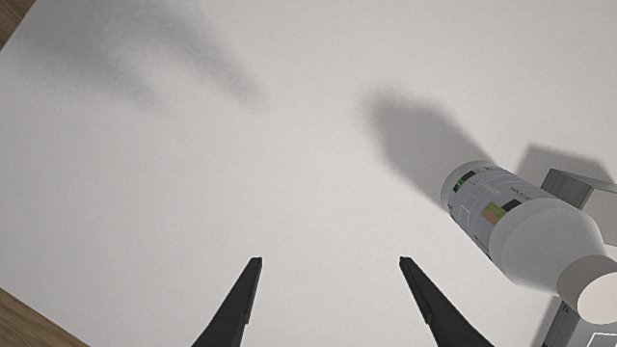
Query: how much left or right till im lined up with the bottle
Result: It's 0.111 meters to the right.
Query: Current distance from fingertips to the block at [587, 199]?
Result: Estimated at 0.200 meters.
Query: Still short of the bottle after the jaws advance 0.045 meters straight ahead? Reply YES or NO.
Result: NO
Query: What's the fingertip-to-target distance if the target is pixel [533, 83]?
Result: I'd put it at 0.210 meters.
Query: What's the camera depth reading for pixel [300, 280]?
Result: It's roughly 0.293 meters from the lens.
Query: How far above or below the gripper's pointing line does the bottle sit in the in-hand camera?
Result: Just 0.001 meters up.
